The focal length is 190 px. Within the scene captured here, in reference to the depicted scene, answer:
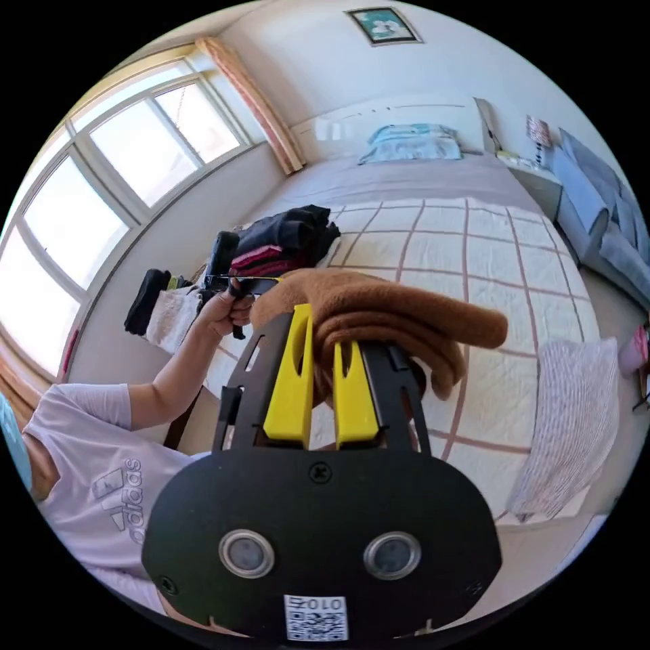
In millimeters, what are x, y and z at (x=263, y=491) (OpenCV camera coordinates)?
(-17, 44, 40)

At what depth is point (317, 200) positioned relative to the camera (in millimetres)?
864

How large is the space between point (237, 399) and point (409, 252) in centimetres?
51.1

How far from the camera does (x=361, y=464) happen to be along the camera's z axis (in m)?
0.046

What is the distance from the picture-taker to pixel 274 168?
4.475 ft

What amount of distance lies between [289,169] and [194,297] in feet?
5.496

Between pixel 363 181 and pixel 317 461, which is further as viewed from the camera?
pixel 363 181

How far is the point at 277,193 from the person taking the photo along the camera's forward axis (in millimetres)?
1303

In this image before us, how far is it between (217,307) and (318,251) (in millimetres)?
329

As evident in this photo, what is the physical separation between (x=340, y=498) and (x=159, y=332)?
833 mm

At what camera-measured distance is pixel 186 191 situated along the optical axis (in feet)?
2.944

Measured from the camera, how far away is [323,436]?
12.31 inches

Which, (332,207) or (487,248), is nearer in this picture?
(487,248)

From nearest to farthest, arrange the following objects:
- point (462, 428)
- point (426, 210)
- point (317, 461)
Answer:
point (317, 461) → point (462, 428) → point (426, 210)

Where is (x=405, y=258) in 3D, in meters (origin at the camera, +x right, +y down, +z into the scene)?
(0.205, -0.187, 0.439)

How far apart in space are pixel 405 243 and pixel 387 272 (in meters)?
0.125

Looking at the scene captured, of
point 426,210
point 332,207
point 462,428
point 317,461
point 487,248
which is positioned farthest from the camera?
point 332,207

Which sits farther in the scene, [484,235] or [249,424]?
[484,235]

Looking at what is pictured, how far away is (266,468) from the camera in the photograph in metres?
0.045

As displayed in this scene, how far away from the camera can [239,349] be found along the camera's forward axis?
50.6cm

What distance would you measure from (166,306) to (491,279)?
104.1 cm

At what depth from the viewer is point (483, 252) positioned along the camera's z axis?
1.157ft

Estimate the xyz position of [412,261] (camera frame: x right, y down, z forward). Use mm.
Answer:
(217, -176, 426)
